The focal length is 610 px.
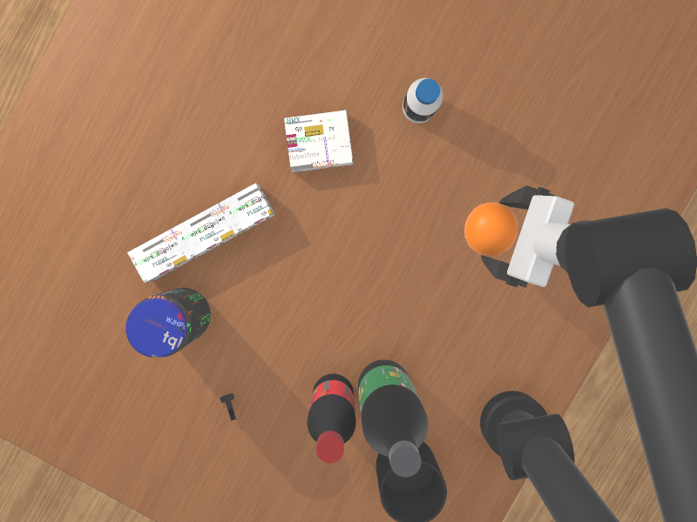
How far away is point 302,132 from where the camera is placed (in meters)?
0.842

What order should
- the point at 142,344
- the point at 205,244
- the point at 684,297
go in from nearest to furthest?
the point at 142,344
the point at 205,244
the point at 684,297

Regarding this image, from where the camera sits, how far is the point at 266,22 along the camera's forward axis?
2.827ft

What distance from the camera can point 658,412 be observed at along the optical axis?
0.432 metres

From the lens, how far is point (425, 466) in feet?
2.905

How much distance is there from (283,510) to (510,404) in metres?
0.364

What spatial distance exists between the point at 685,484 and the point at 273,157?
2.110 ft

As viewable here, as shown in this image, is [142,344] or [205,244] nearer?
[142,344]

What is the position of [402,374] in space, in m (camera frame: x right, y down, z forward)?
(0.071, 0.151, 0.809)

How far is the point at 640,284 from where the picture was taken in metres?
0.469

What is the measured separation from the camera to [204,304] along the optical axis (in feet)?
2.785

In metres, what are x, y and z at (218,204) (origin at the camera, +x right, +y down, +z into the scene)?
(-0.179, -0.078, 0.834)

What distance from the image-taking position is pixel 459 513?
893 millimetres

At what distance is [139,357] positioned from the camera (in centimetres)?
87.9

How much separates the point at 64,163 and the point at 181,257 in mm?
222

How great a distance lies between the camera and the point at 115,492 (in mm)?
886

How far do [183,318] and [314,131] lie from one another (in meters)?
0.311

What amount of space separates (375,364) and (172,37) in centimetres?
54.6

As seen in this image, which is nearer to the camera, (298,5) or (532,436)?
(532,436)

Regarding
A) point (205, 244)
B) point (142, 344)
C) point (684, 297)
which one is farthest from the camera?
point (684, 297)

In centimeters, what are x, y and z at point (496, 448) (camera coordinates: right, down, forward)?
(20.8, 26.4, 85.4)

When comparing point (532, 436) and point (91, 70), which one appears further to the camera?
point (91, 70)

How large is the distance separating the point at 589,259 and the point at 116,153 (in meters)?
0.665
